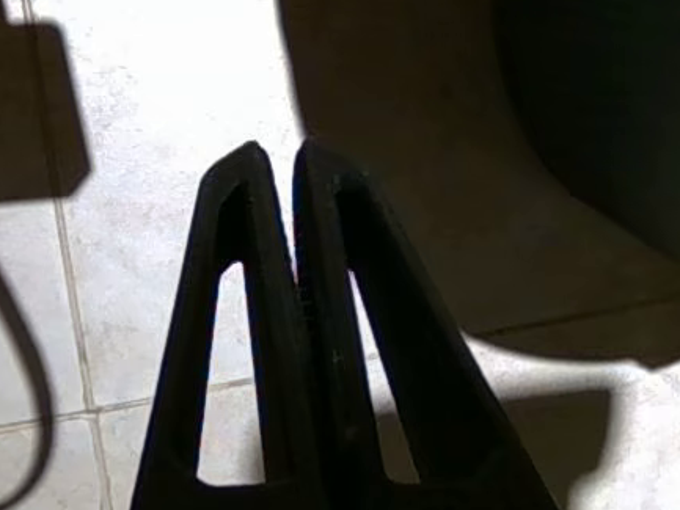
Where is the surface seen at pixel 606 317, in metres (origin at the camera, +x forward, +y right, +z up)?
(0.419, 0.102, -0.024)

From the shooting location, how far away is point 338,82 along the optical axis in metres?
0.357

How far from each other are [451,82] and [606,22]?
0.079m

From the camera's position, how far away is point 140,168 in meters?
0.346

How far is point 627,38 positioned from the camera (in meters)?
0.291

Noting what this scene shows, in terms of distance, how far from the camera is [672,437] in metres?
0.446

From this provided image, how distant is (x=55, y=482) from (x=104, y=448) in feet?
0.072

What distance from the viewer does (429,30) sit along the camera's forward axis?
0.362m

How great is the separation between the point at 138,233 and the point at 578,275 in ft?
0.556

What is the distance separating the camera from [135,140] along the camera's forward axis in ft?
1.123

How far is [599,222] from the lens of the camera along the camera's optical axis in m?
0.404

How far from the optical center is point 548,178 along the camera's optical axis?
1.285 ft

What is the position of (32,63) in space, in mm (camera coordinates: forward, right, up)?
(325, -101, 63)

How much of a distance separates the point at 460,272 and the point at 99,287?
5.26 inches

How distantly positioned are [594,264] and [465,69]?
9.5 cm

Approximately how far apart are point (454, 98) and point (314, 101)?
51 mm

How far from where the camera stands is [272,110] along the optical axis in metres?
0.354

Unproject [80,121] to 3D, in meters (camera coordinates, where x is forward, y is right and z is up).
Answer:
(0.335, -0.087, 0.045)
